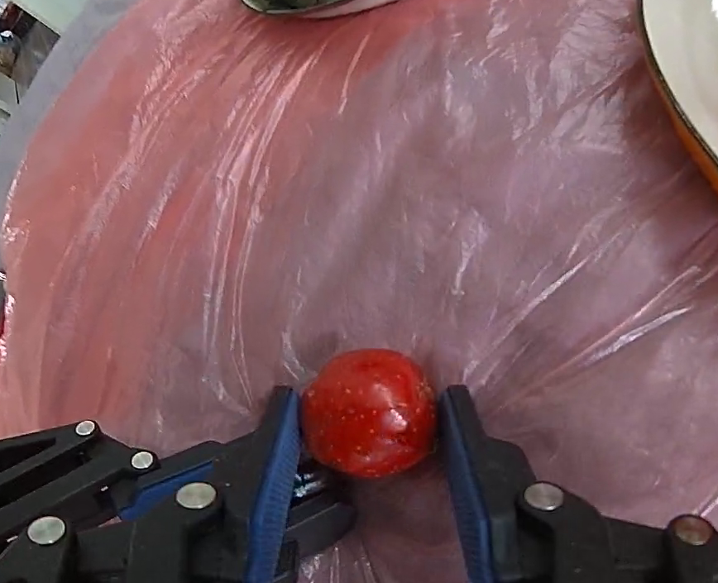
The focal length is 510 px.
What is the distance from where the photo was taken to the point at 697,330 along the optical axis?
0.10 metres

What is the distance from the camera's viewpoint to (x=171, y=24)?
0.24 metres

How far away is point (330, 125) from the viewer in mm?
174

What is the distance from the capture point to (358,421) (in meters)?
0.11

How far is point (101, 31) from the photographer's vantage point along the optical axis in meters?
0.35

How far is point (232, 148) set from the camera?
0.19m

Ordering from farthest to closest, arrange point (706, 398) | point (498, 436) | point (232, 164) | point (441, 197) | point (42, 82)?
point (42, 82), point (232, 164), point (441, 197), point (498, 436), point (706, 398)

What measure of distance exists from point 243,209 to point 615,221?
126 mm

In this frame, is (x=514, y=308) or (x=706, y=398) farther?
(x=514, y=308)

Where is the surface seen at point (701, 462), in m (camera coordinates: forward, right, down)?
(0.087, 0.073, 0.038)

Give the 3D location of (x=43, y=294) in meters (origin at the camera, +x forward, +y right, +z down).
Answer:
(0.225, -0.162, 0.003)

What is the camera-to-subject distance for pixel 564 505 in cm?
7.6

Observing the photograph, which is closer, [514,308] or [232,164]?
[514,308]

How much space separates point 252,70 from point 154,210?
2.99 inches

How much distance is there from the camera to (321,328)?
0.501 ft

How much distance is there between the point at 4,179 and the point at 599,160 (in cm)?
49.9

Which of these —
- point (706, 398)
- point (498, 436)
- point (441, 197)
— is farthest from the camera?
point (441, 197)

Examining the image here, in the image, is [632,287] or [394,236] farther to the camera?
[394,236]

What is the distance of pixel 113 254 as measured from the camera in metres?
0.21

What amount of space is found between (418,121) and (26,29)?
442.4 cm

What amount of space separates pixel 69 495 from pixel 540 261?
0.491 feet

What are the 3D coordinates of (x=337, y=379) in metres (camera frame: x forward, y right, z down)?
(0.117, -0.005, 0.020)

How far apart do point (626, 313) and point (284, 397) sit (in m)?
0.08
